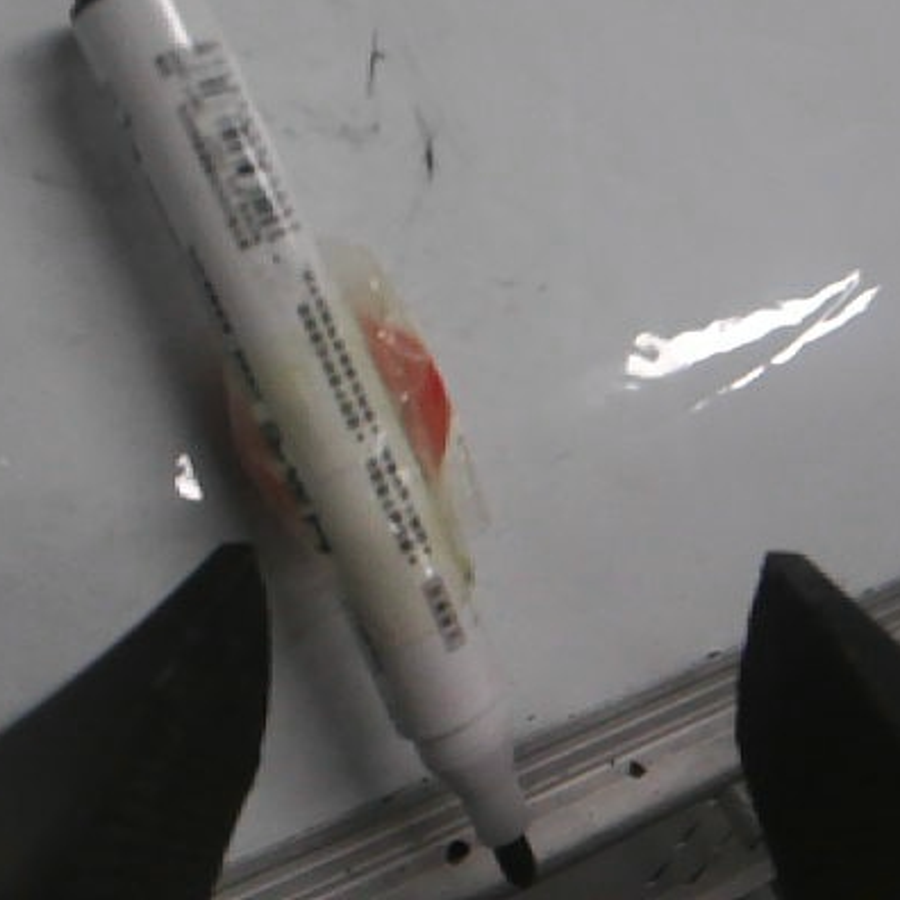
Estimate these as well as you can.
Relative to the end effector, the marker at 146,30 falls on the left.
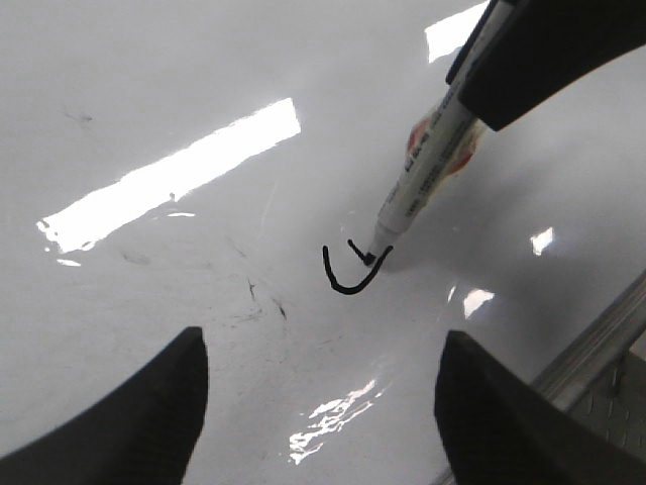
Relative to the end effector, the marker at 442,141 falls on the right.
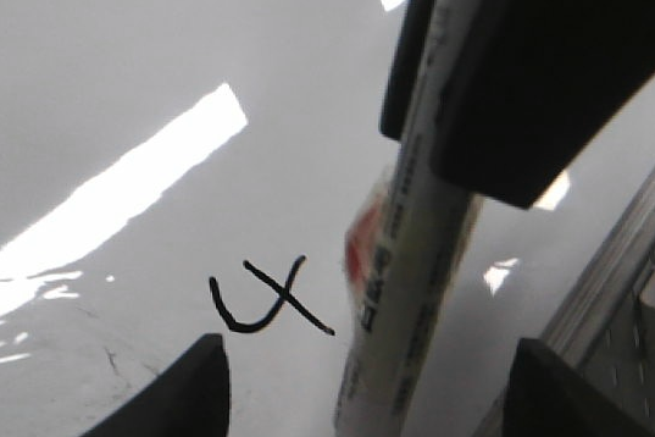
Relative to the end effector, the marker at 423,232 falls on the right.
